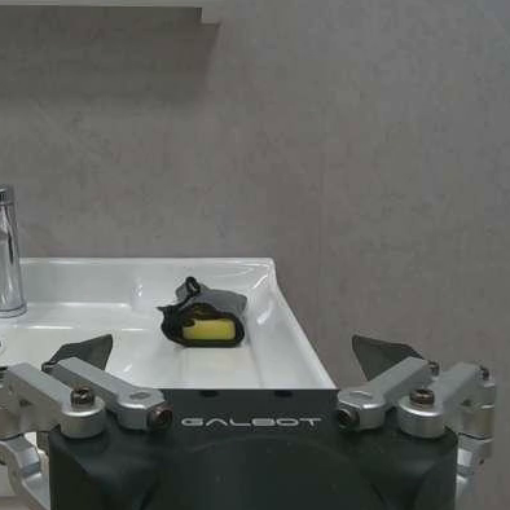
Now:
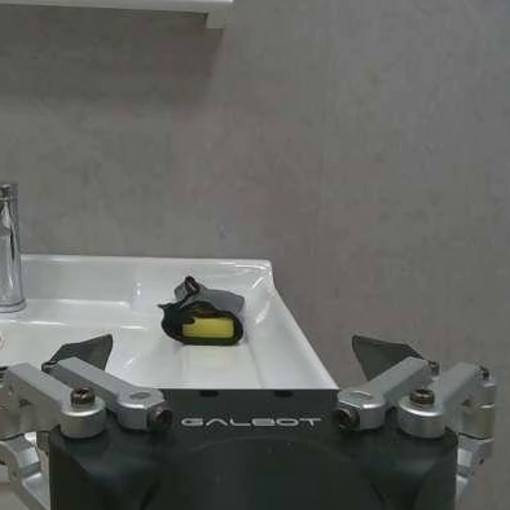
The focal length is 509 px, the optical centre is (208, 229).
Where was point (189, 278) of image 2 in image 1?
[190, 279]
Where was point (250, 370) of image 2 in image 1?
[250, 371]
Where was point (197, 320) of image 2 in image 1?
[197, 322]
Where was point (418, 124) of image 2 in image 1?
[422, 115]
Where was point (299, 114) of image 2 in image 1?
[299, 108]
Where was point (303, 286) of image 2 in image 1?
[307, 284]
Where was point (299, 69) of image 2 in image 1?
[298, 62]
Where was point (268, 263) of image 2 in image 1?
[271, 261]
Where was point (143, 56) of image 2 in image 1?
[137, 54]
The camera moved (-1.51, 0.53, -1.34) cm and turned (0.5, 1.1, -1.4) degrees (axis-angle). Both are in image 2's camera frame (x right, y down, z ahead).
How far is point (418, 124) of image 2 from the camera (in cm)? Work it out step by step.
Same point in image 1: (422, 115)
Lens distortion: small
Without the rotation = (422, 115) rotated by (-0.5, -1.1, 1.4) degrees = (413, 126)
Parallax in x = 413 − 418 = -5 px, too small to triangulate
Estimated depth ≈ 82.0 cm
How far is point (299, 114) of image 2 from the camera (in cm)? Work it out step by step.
Same point in image 1: (299, 108)
Lens distortion: small
Without the rotation = (299, 108) rotated by (-0.5, -1.1, 1.4) degrees = (292, 115)
Parallax in x = 292 − 299 = -7 px, too small to triangulate
Estimated depth ≈ 80.8 cm
